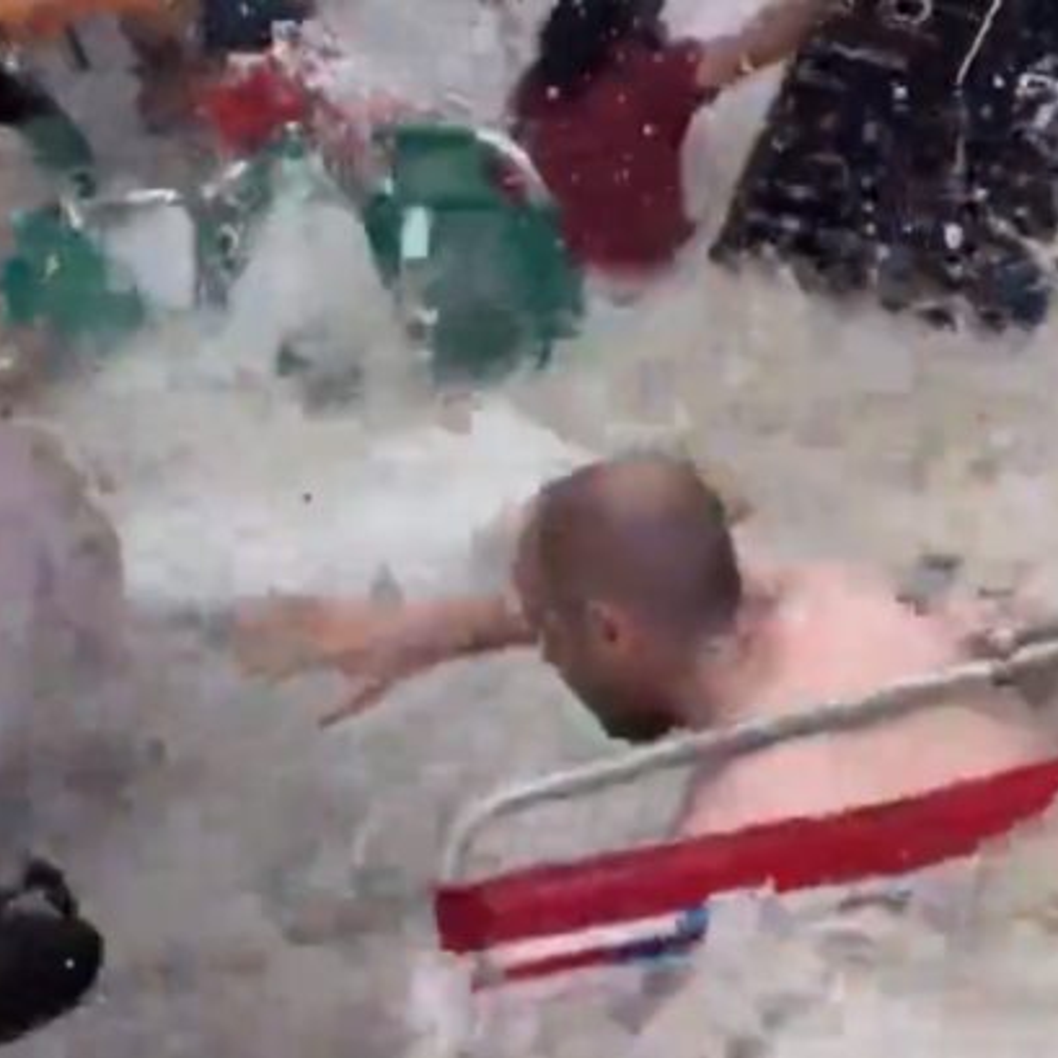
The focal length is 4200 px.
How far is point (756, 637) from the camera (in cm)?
393.1
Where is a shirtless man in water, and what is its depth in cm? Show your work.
Location: (684, 642)
Edge pixels: (249, 619), (1041, 735)
Apparent span = √((1041 - 249)² + (735 - 619)²) = 800 px
True span ≈ 75.0 cm
Depth = focal length · true span / apparent span = 4200 · 75.0 / 800 = 393.8 cm
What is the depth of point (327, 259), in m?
4.772
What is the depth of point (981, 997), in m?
3.679
